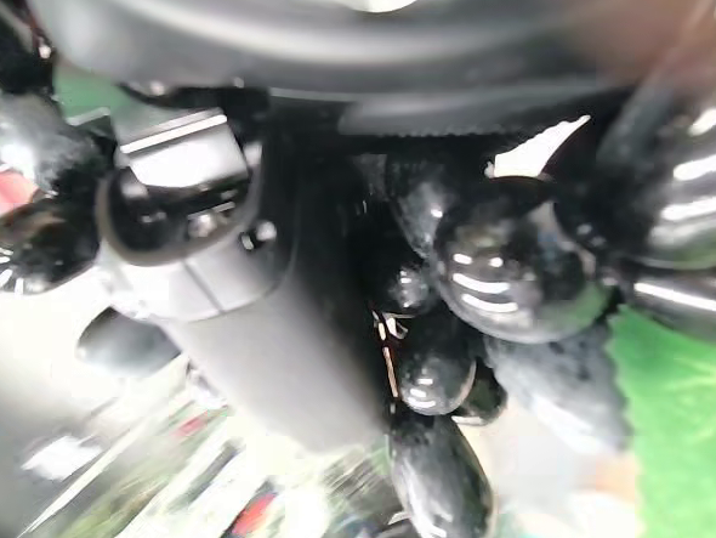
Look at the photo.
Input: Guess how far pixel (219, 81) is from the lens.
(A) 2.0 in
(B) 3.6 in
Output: (A) 2.0 in
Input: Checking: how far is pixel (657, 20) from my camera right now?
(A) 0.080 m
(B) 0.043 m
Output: (B) 0.043 m
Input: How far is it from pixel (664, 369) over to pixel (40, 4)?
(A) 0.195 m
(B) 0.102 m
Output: (B) 0.102 m
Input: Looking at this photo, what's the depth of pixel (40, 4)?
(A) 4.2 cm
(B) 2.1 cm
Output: (A) 4.2 cm
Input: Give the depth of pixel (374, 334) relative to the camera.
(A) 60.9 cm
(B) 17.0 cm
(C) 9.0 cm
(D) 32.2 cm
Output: (C) 9.0 cm
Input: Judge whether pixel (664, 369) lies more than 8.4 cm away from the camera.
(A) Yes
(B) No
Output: (B) No
